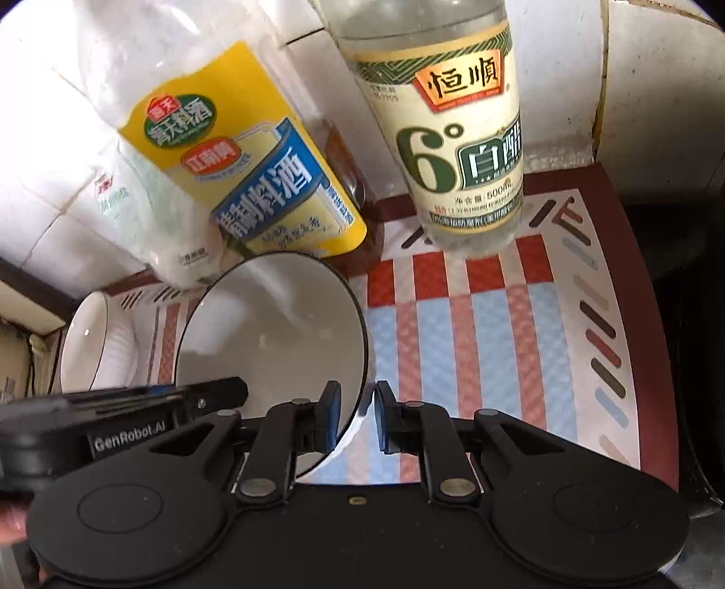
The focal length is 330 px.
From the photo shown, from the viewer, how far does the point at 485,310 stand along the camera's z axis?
18.3cm

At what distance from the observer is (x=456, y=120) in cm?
10.3

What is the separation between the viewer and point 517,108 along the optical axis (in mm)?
107

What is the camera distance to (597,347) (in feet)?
0.492

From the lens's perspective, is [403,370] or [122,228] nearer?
[403,370]

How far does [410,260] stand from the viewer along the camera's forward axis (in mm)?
212

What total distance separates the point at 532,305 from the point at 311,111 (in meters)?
0.160

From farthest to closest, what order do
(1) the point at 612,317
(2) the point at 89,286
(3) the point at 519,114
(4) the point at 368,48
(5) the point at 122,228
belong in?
(2) the point at 89,286
(5) the point at 122,228
(1) the point at 612,317
(3) the point at 519,114
(4) the point at 368,48

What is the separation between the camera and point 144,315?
307 millimetres

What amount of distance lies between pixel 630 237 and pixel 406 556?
0.220 metres

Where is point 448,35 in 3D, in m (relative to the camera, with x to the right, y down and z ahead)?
(0.028, -0.085, 0.075)

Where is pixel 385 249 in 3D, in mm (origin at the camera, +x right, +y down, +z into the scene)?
(20, -43, 222)

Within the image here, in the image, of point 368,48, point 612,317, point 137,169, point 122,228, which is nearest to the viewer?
point 368,48

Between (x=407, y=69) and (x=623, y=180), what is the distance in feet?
0.709

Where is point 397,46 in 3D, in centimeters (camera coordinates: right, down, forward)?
(1.3, -8.4, 8.1)

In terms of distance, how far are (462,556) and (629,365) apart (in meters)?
0.166

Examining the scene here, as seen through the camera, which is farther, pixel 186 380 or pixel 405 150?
pixel 186 380

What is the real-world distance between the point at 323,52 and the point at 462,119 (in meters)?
0.092

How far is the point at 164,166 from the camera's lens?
0.126 metres

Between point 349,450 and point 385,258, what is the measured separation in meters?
0.123

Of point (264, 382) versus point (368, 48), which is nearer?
point (368, 48)

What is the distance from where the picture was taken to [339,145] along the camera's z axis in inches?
6.43

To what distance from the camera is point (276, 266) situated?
0.164 metres
